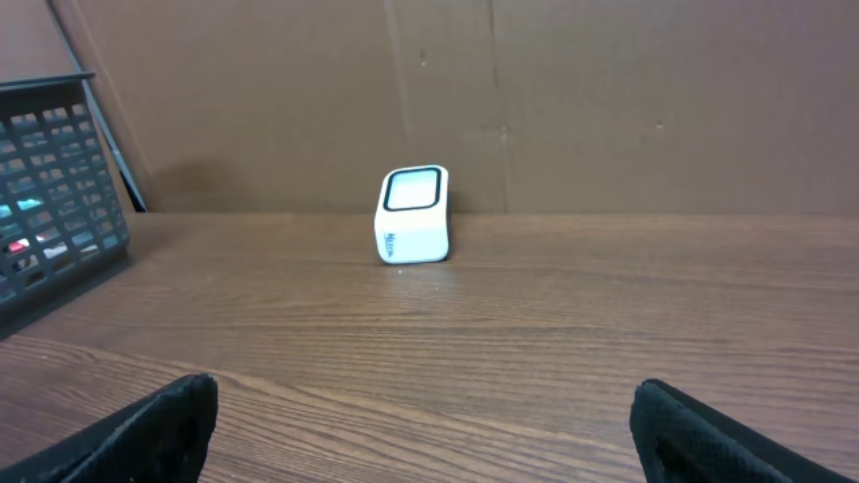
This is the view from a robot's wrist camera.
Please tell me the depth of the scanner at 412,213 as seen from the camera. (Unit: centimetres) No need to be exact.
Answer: 53 cm
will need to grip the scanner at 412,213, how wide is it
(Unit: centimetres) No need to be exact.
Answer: 9 cm
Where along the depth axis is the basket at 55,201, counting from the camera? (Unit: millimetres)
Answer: 561 mm
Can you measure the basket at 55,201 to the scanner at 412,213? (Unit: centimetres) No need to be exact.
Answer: 47 cm
